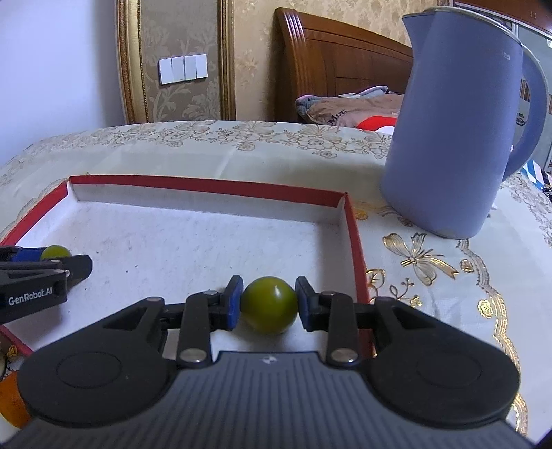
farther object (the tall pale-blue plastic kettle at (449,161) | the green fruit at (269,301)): the tall pale-blue plastic kettle
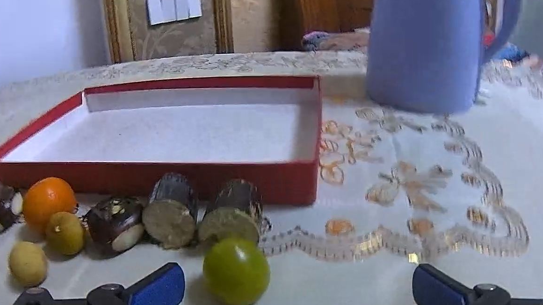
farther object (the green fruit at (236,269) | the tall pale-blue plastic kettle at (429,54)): the tall pale-blue plastic kettle
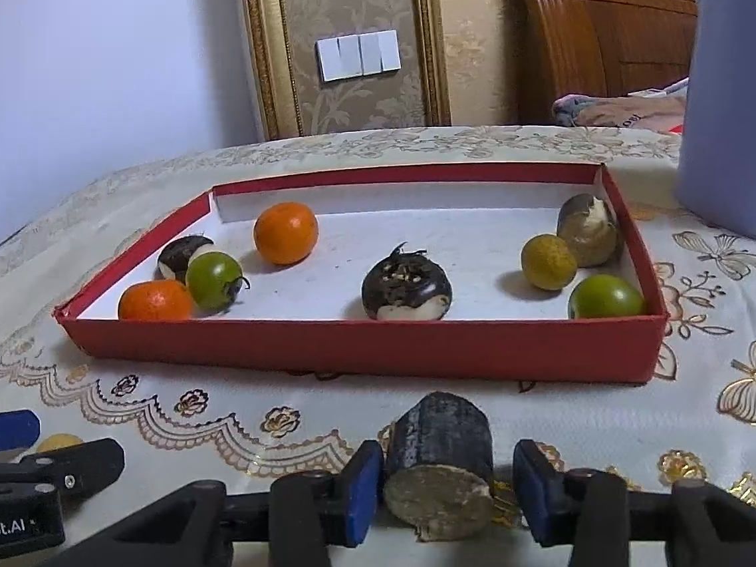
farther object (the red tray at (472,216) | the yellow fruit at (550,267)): the red tray
